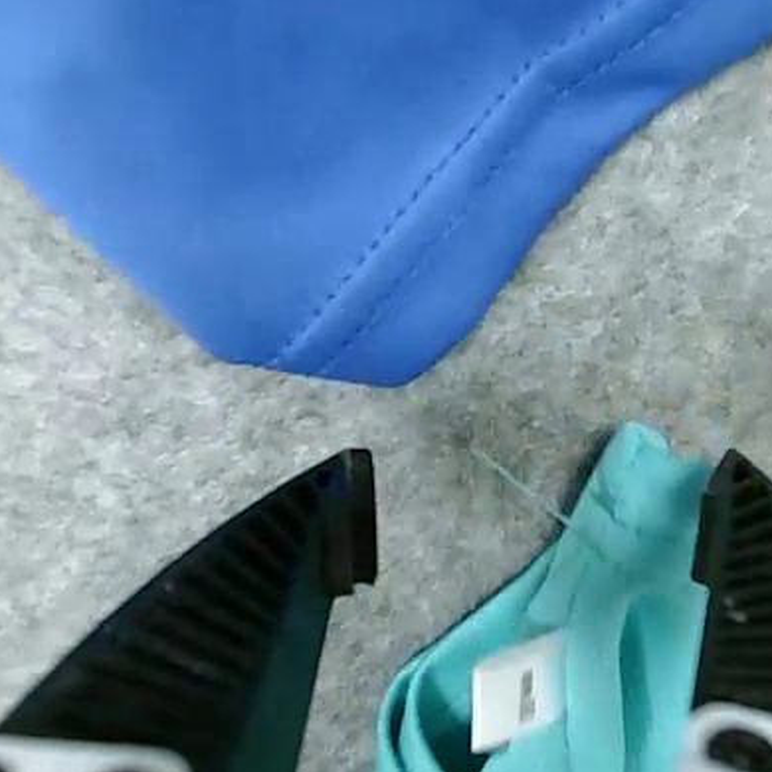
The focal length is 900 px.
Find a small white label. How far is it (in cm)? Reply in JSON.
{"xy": [517, 693], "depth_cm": 14.8}
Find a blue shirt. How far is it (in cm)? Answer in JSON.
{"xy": [295, 64], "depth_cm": 10.0}
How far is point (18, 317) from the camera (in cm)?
13.0
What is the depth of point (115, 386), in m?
0.134
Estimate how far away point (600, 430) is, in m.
0.139
